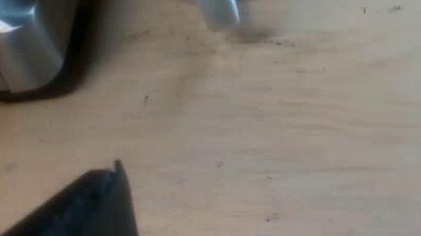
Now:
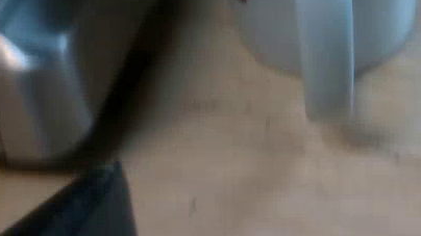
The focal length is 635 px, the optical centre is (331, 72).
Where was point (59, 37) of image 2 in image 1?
[28, 9]
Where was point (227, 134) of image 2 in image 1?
[161, 54]
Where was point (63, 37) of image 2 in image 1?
[30, 9]
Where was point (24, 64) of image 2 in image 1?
[12, 30]
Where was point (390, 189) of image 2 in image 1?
[276, 68]
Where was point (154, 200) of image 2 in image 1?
[120, 105]
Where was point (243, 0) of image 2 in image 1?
out of view
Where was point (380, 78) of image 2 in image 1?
out of view
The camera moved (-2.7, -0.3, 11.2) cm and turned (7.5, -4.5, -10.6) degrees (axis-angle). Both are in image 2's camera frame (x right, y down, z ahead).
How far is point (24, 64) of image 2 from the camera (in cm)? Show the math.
Match in image 1: (12, 30)
Lens distortion: too large to triangulate
Depth by eye ≈ 20.0 cm
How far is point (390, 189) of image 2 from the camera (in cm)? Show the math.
Match in image 1: (276, 68)
Lens distortion: small
Without the rotation = (276, 68) rotated by (-7.5, 4.5, 10.6) degrees = (320, 145)
Shift in x = 320 - 390 = -70 px
Pixels from centre = 320 - 331 = -11 px
Depth = (focal length × move right - pixels from centre × move ahead) / shift = (635 × (-2.7) - (-11) × 11.2) / (-70) = (-1714.5 - (-123.2)) / (-70) = -1591.3 / (-70) = 22.7 cm
